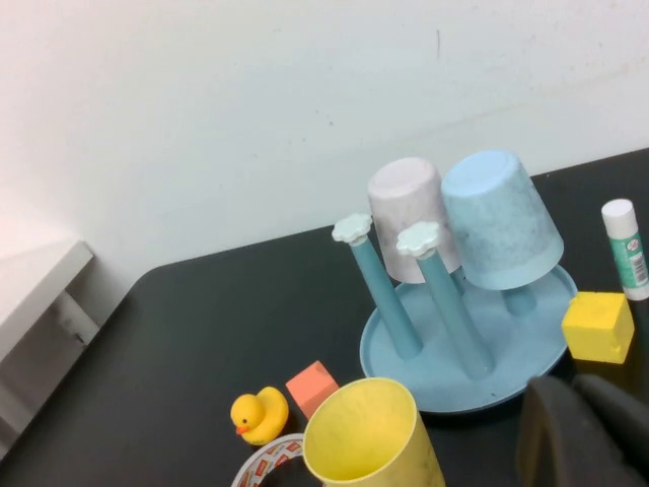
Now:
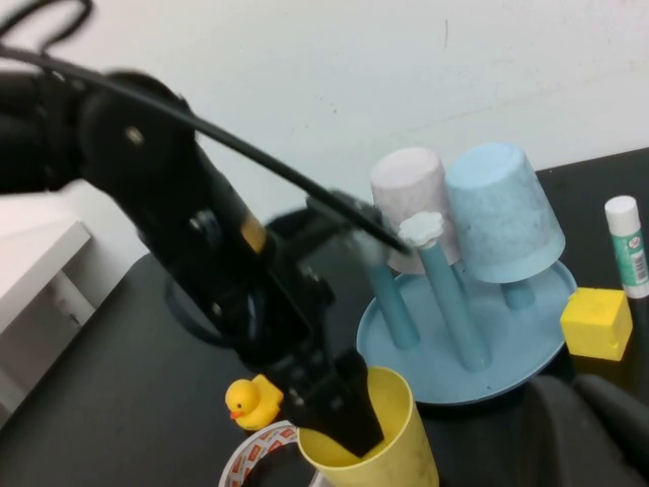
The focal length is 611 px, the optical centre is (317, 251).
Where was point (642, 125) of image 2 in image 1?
[637, 127]
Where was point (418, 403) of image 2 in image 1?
[422, 413]
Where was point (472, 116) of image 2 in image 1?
[467, 123]
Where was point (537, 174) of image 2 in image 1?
[534, 179]
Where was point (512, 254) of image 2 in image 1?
[511, 260]
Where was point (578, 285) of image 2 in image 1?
[579, 289]
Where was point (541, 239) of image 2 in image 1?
[539, 245]
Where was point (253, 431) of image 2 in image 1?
[259, 446]
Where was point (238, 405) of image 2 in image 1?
[244, 420]
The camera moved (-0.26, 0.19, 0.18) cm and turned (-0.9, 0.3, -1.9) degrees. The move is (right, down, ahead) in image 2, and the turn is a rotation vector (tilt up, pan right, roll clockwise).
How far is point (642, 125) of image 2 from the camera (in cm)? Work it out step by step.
In image 1: (637, 127)
Lens distortion: small
Corrected for the turn = (637, 127) rotated by (0.9, -0.3, 1.9) degrees = (638, 128)
Parallax in x = 638 - 642 = -4 px, too small to triangulate
Depth by eye ≈ 53.0 cm
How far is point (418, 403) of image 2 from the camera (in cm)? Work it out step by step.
In image 1: (422, 413)
Lens distortion: small
Corrected for the turn = (422, 413) rotated by (0.9, -0.3, 1.9) degrees = (413, 406)
Parallax in x = 413 - 418 = -5 px, too small to triangulate
Depth by eye ≈ 40.8 cm
